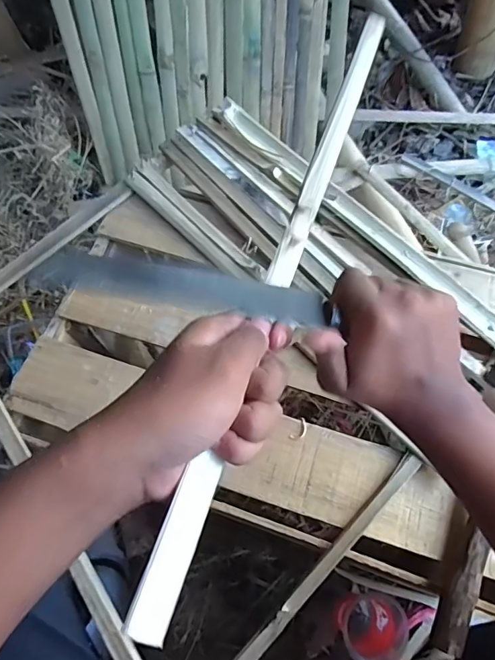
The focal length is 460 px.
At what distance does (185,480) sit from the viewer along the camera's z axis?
0.820ft

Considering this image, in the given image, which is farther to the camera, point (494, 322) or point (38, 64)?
point (38, 64)

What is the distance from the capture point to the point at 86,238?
2.001 feet

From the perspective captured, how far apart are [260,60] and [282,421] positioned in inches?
26.18

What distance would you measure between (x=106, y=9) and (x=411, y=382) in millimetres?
829

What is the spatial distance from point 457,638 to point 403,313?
29.9cm

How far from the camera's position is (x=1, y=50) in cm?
105.9

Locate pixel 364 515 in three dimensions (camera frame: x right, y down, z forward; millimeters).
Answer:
(112, 179, 437)

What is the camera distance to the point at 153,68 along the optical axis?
0.850 meters

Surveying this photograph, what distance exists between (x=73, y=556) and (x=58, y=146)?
887mm

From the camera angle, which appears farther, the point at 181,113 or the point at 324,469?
the point at 181,113

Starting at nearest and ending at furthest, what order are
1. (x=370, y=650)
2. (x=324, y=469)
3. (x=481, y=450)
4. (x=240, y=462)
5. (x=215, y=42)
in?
(x=240, y=462), (x=481, y=450), (x=324, y=469), (x=370, y=650), (x=215, y=42)

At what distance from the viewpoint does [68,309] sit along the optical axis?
561 millimetres

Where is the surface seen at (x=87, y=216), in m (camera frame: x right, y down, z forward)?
(-0.208, -0.147, 0.616)

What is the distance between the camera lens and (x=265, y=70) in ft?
2.758

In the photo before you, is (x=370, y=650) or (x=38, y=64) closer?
(x=370, y=650)

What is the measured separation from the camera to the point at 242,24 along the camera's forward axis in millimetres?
807

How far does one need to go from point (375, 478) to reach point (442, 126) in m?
0.844

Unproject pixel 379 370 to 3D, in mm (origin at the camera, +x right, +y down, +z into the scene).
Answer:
(87, 27, 302)

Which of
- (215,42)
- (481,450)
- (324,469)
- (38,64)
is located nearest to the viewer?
(481,450)

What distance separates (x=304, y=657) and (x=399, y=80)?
114.6cm

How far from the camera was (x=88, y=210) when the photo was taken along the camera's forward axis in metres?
0.618

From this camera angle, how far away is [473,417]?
0.981ft
